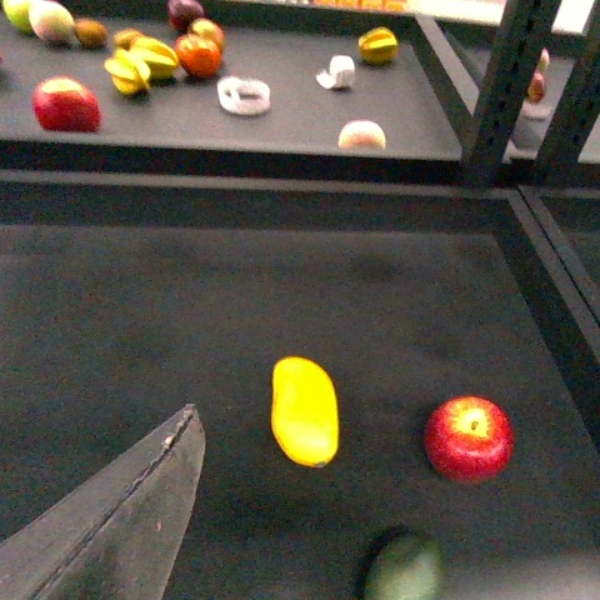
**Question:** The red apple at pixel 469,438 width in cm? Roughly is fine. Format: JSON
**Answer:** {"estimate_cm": 8}

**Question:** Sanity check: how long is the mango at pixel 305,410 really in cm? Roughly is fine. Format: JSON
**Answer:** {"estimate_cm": 11}

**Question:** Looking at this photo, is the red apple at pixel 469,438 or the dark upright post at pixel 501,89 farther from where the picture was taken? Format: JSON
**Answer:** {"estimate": "dark upright post"}

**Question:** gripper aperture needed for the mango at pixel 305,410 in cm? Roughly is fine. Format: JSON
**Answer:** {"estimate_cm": 6}

